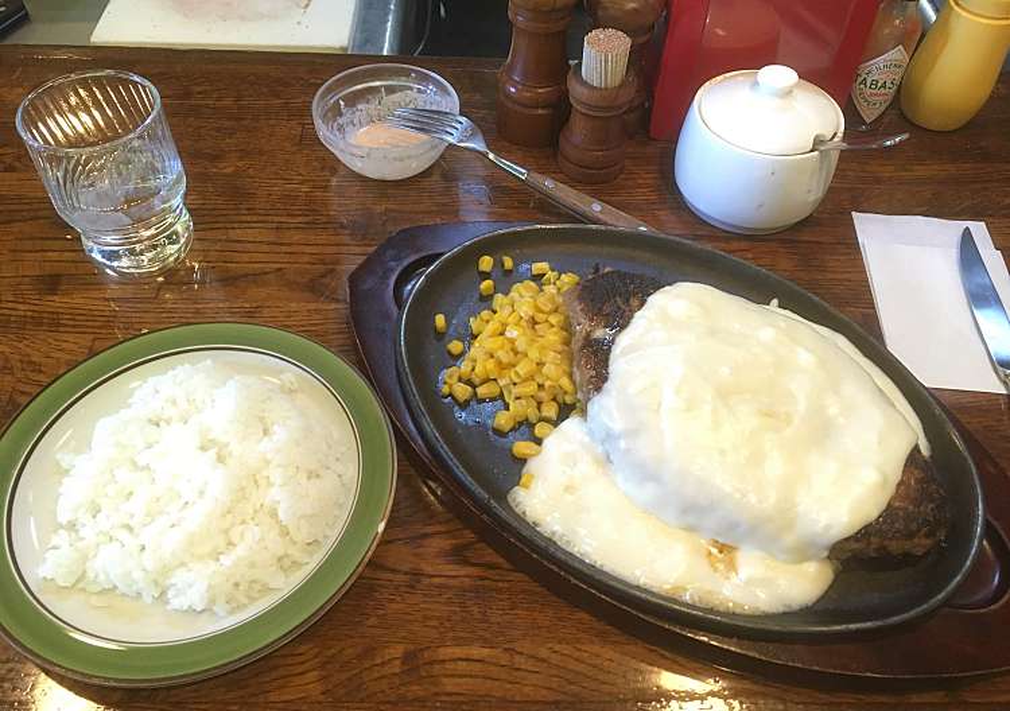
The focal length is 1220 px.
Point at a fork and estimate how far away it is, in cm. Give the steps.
Pixel: (529, 177)
Edges: (397, 109), (653, 230)
Span in pixels = sqrt((653 - 397)^2 + (230 - 109)^2) = 283 px
Physical span ≈ 16.4 cm
Distance = focal length * physical span / span in pixels = 1220 * 16.4 / 283 = 70.7 cm
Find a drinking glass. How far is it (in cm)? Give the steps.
Pixel: (111, 167)
Edges: (65, 78), (162, 269)
Span in pixels = sqrt((162 - 65)^2 + (269 - 78)^2) = 214 px
Physical span ≈ 11.5 cm
Distance = focal length * physical span / span in pixels = 1220 * 11.5 / 214 = 65.6 cm
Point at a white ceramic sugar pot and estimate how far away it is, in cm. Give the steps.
Pixel: (757, 150)
Edges: (703, 218), (808, 82)
Span in pixels = sqrt((808 - 703)^2 + (218 - 82)^2) = 172 px
Physical span ≈ 9.2 cm
Distance = focal length * physical span / span in pixels = 1220 * 9.2 / 172 = 65.3 cm
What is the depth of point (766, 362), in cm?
55.0
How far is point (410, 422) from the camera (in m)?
0.57
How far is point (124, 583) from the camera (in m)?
0.52
